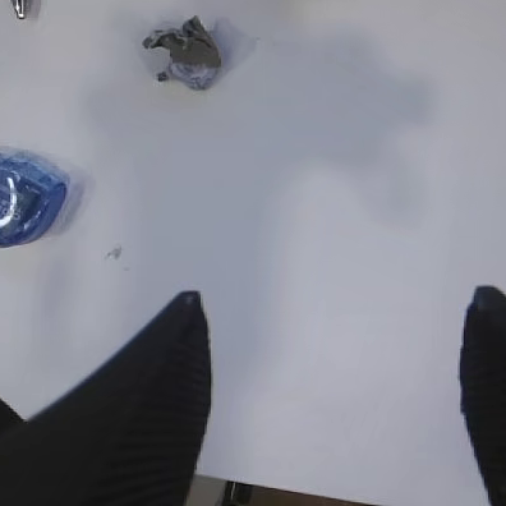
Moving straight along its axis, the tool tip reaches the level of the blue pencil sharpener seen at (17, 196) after 16.3 centimeters.
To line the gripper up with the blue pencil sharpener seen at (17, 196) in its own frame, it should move 14.1 centimeters left and 5.5 centimeters down.
